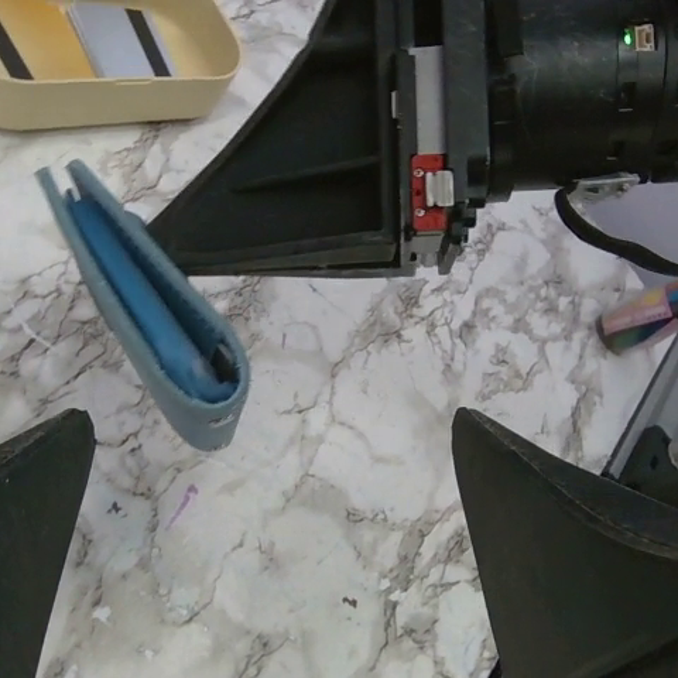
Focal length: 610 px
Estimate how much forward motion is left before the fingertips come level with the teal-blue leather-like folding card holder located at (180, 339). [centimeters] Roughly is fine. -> Still 1 centimeter.
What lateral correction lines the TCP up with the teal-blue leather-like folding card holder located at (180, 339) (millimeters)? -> 20 millimeters to the left, approximately.
